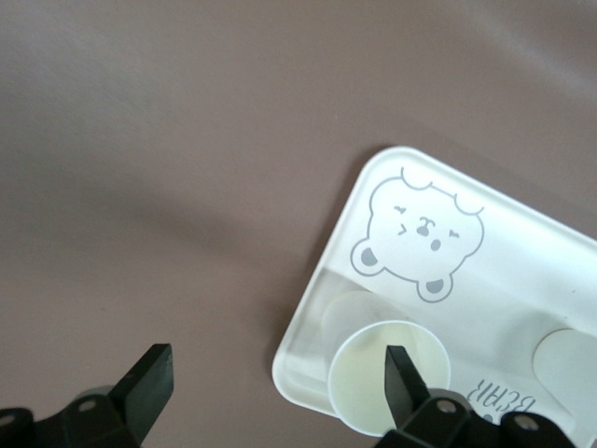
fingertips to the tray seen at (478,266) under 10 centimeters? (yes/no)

no

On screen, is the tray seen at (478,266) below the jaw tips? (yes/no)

no

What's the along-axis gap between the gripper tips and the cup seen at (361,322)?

around 5.3 centimeters

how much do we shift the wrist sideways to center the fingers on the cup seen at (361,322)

right: 4.6 centimeters

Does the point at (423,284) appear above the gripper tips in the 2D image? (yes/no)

yes

